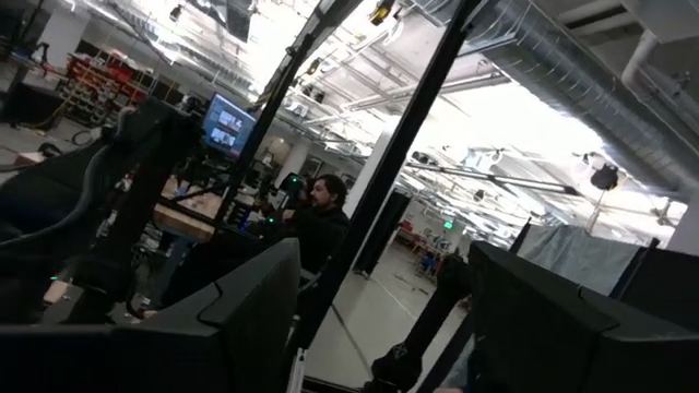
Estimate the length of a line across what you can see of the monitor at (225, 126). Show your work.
Actual size: about 40.7 cm
Opposite edges: (213, 147), (237, 107)
Size in pixels = sqrt((237 - 213)^2 + (147 - 107)^2) = 47 px
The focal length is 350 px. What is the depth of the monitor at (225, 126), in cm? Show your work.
Depth = focal length * actual size / size in pixels = 350 * 40.7 / 47 = 303.1 cm
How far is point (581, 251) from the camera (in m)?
2.234
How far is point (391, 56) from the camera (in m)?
3.999
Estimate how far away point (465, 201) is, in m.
5.135
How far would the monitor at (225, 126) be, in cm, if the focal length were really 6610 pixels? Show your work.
Depth = focal length * actual size / size in pixels = 6610 * 40.7 / 47 = 5724.0 cm
